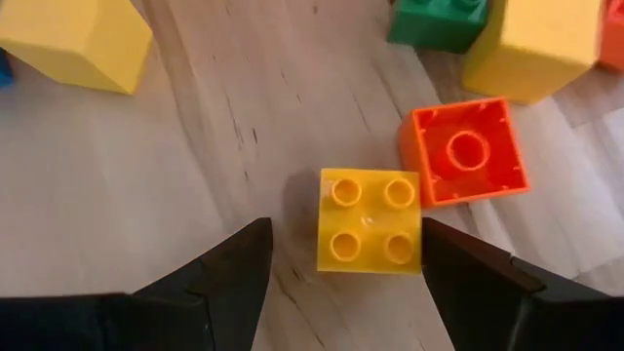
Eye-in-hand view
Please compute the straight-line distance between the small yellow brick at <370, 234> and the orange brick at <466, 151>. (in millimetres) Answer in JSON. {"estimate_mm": 43}
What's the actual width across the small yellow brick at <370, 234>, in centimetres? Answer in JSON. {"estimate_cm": 3.2}
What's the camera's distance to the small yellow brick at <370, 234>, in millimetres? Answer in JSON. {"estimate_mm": 97}
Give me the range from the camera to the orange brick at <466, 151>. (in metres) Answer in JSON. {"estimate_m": 0.106}
